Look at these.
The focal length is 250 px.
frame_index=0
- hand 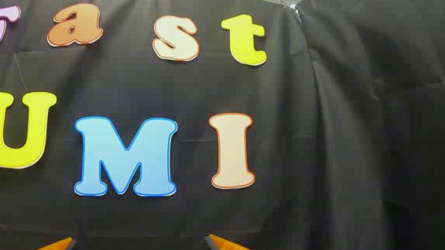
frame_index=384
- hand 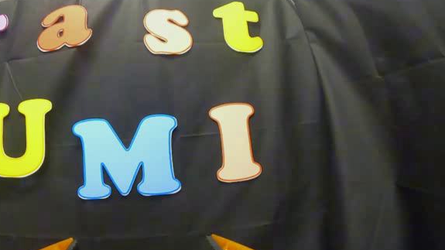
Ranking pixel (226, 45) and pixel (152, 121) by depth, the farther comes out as pixel (226, 45).
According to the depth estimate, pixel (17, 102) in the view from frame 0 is 618 mm from the camera.
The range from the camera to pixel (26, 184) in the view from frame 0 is 577 mm.
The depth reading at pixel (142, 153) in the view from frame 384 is 739 mm.
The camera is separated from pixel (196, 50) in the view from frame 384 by 910 mm.
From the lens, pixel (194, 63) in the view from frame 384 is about 888 mm away.
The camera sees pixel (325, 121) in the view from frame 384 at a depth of 974 mm.
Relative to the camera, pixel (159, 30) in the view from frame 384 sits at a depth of 879 mm.
